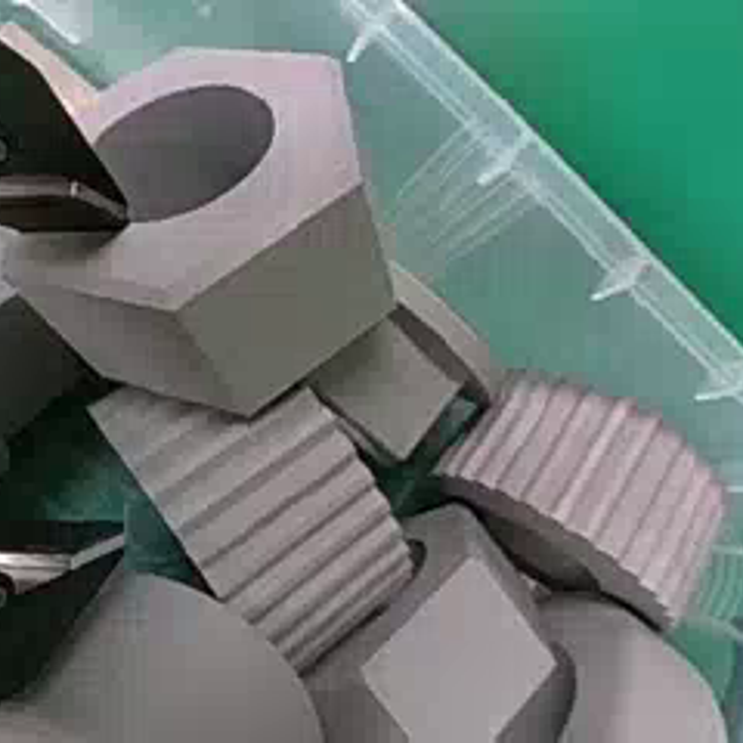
In this image, is the nut at pixel x=286, y=295 narrower than 0.05 m? Answer in JSON. Answer: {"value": false}
From the camera, how far is the nut at pixel x=286, y=295, in m? Answer in JSON. Answer: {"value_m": 0.157}
